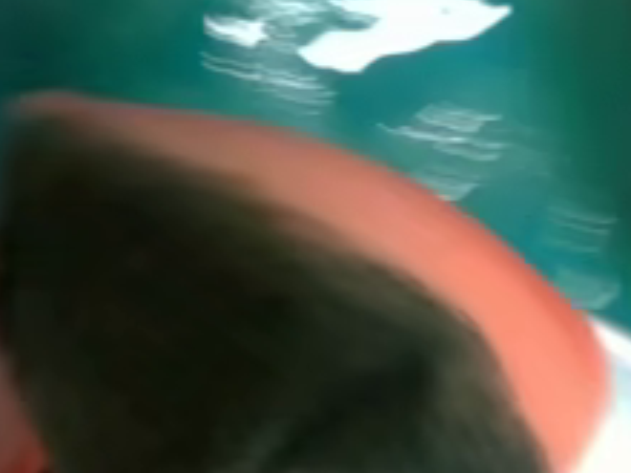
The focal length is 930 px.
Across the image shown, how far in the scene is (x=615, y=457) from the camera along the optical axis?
0.401 ft

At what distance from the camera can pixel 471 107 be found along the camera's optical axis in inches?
4.38

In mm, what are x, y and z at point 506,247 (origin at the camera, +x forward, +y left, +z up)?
(116, -21, -1)

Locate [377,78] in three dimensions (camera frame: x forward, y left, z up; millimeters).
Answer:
(108, -6, 18)

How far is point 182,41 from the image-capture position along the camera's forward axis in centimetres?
10.2

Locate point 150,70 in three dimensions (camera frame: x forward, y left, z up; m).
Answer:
(0.102, 0.018, 0.019)

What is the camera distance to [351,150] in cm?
10.9

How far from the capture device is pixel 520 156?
113mm

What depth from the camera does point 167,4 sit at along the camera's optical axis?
0.333 ft

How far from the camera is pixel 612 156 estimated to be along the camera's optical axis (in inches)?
4.54

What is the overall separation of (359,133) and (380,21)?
1.3 cm

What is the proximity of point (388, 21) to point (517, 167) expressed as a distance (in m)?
0.023

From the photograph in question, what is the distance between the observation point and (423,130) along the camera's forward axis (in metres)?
0.110

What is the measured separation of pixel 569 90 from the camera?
11.3 centimetres

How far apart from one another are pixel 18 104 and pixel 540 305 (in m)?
0.065
